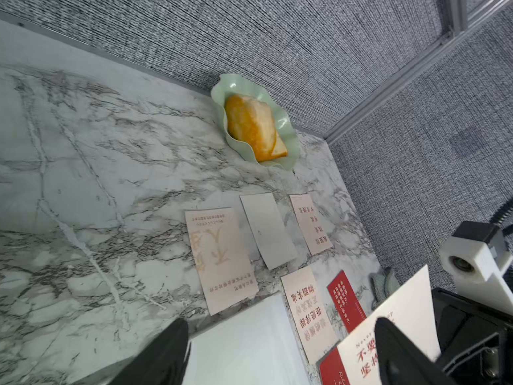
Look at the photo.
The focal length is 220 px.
Range to the thin red rectangular card at 344,298? 50.9 cm
Range to the cream card at 221,257? 34.2 cm
What's the grasp width for the cream card at 221,257? 8.6 cm
